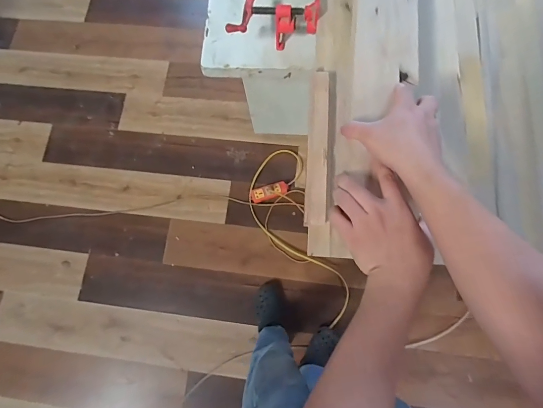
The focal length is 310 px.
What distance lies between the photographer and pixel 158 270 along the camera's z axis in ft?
4.423

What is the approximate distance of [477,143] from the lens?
1.745 feet

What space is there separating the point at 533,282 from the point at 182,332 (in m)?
1.226

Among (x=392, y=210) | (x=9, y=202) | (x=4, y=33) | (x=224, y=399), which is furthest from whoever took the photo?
(x=4, y=33)

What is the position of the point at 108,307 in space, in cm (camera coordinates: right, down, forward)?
(-67.3, 42.4, 129.2)

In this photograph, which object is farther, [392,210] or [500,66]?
[500,66]

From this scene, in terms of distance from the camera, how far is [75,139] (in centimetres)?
144.2

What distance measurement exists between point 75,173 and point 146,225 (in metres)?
0.424

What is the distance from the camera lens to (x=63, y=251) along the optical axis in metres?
1.365

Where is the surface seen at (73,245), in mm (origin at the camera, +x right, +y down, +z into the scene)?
(-868, 179, 1358)

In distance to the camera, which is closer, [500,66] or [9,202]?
[500,66]

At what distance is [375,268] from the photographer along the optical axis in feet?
1.123

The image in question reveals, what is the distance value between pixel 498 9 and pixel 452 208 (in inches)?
21.09

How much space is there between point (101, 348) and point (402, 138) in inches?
56.55

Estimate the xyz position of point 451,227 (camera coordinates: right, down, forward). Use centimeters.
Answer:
(17.2, 2.2, 30.0)

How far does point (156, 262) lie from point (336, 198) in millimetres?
1167

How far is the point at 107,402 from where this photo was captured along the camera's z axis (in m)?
1.276

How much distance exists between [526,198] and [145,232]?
1292 mm

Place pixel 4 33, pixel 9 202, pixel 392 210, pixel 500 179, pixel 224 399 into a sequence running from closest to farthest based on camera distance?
pixel 392 210 < pixel 500 179 < pixel 224 399 < pixel 9 202 < pixel 4 33

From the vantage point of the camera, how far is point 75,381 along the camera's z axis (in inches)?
51.13

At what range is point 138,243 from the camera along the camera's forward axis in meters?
1.360

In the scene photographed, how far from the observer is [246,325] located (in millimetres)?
1284

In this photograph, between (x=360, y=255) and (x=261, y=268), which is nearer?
(x=360, y=255)
